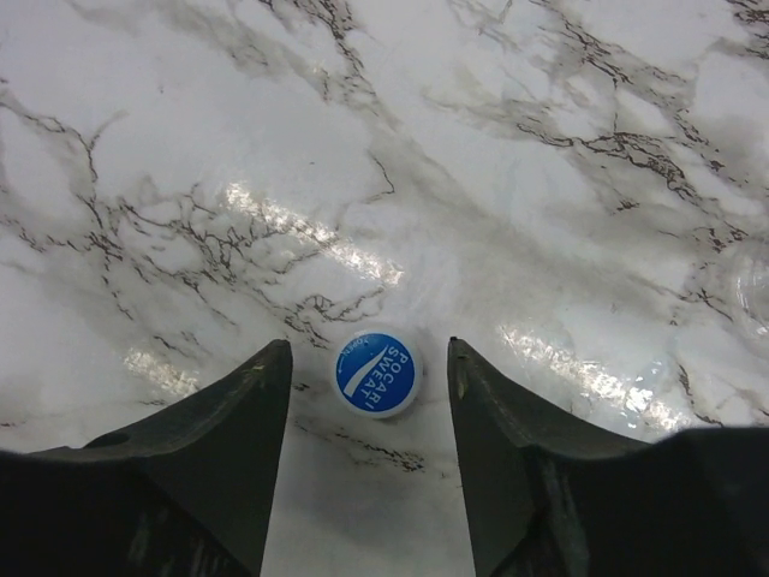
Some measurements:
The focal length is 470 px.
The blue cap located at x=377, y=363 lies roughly 0.2 inches from the fingertips.
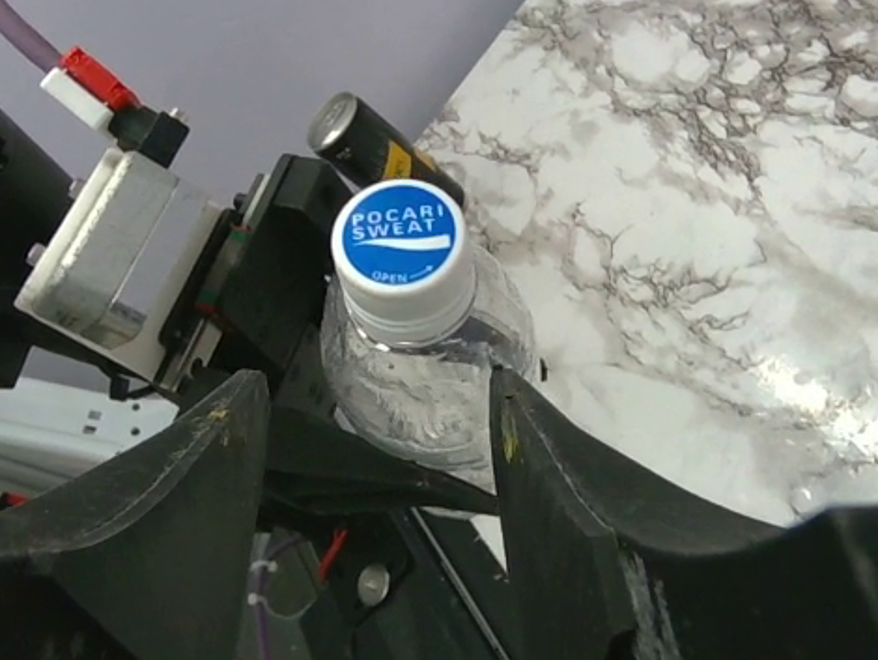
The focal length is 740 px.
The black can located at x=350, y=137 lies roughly 17.4 inches from the fingertips.
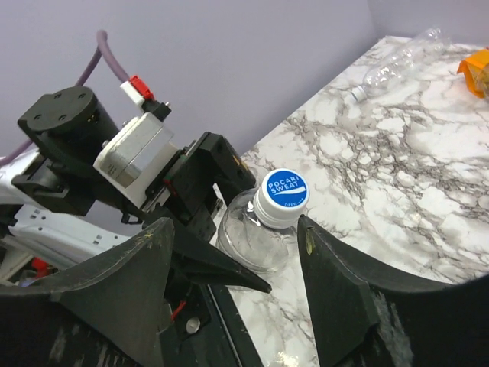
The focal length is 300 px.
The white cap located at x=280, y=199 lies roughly 1.5 inches from the fingertips.
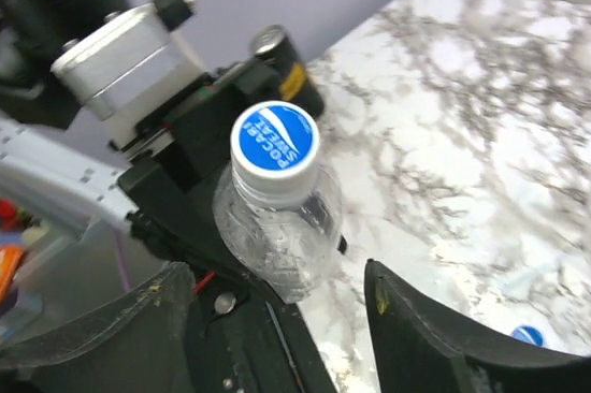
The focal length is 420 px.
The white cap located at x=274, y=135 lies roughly 1.9 inches from the fingertips.
